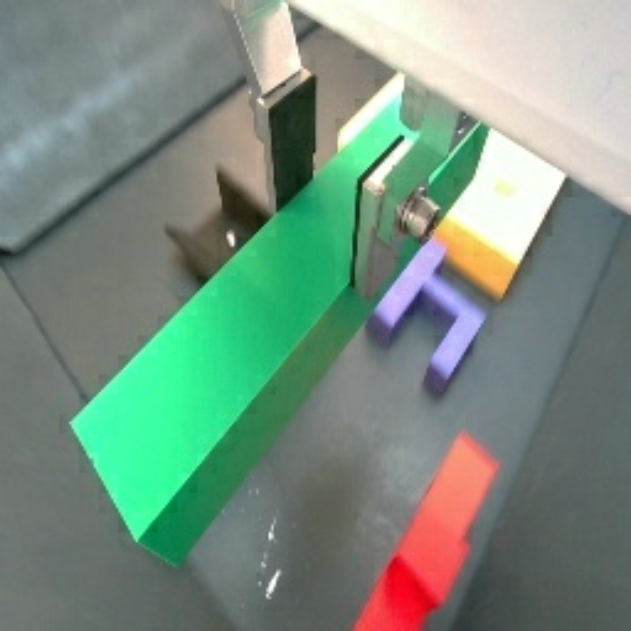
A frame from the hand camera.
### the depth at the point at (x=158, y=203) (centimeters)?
50.4 cm

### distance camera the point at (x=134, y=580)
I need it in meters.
0.281 m

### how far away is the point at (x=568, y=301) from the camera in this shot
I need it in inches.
16.6 in

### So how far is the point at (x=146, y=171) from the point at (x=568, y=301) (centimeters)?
54.2 cm

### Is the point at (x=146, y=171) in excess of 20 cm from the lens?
yep

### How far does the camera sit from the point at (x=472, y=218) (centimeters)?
40.6 cm

